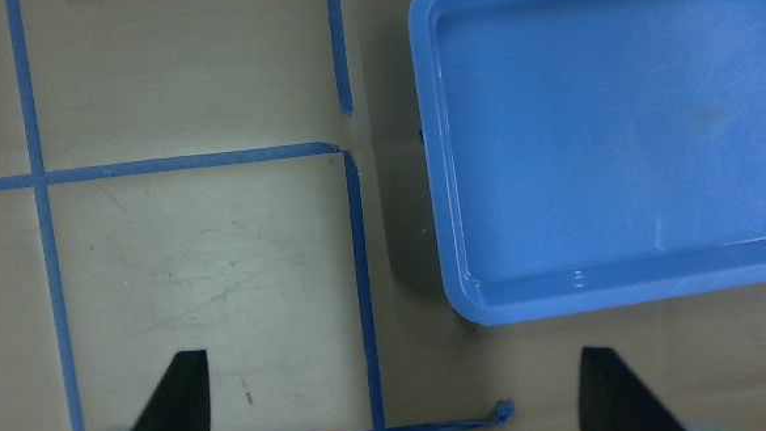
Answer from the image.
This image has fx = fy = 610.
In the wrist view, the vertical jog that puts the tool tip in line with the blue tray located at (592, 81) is 6.5 cm up.
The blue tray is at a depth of 48.0 cm.
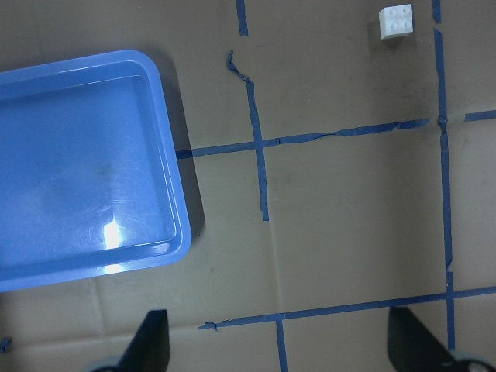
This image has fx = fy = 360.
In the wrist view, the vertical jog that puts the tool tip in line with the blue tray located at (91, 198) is 0.7 cm up.
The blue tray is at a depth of 47.6 cm.
